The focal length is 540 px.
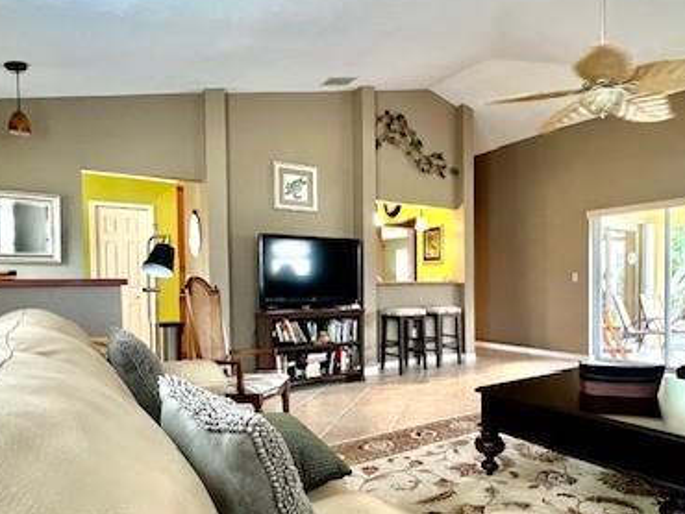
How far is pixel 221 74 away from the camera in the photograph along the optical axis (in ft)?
16.0

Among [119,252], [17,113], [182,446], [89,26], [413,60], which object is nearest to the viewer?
[182,446]

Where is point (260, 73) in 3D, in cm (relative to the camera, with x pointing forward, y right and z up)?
(493, -68, 157)

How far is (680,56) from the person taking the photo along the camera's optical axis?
4.16 metres

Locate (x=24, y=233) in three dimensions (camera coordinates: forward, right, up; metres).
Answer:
(4.73, -2.53, 0.16)

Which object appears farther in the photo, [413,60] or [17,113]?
[413,60]

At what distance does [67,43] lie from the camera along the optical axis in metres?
3.75

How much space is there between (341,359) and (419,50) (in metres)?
3.01

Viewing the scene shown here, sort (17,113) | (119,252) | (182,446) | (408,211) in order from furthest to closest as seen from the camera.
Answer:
(408,211) > (119,252) > (17,113) > (182,446)

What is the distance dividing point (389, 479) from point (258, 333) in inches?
119

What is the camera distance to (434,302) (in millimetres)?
6572

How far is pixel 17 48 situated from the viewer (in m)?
3.75

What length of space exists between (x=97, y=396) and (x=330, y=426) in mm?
3043

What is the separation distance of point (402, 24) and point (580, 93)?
160 centimetres

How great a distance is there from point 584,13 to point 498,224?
4199 millimetres

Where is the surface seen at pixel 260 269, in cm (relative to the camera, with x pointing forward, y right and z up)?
(526, -75, -13)

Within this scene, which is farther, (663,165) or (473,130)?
(473,130)

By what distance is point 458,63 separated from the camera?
5.52 m

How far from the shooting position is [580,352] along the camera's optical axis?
21.1ft

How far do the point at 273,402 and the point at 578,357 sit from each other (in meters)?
3.92

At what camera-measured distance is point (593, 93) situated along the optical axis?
10.2ft

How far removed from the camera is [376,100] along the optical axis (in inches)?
244

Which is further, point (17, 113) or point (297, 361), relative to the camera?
point (297, 361)
